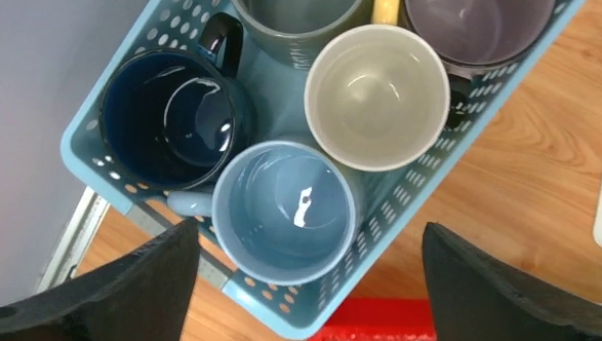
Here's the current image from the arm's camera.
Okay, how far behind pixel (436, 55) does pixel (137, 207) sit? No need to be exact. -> Pixel (137, 207) sits 0.05 metres further back.
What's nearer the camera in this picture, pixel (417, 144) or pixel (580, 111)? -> That's pixel (417, 144).
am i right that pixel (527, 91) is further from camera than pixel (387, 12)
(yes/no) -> Yes
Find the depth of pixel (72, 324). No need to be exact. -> Maybe 0.07 metres.
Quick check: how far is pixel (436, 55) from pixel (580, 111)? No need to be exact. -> Around 0.17 metres.
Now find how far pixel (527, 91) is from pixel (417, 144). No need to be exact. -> 0.14 metres
